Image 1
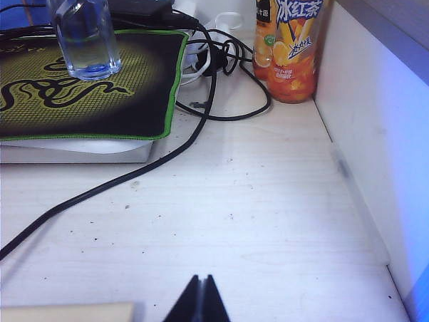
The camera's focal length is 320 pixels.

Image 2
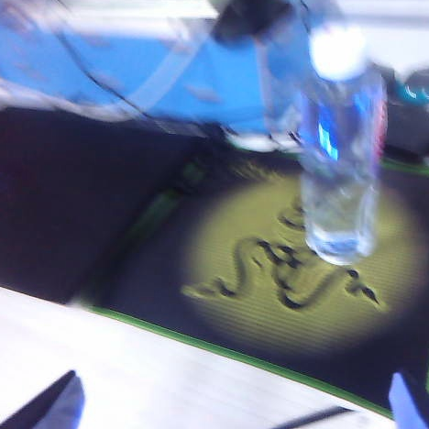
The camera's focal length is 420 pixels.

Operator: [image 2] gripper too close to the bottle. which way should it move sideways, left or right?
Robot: left
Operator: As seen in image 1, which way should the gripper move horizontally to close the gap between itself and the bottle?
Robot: left
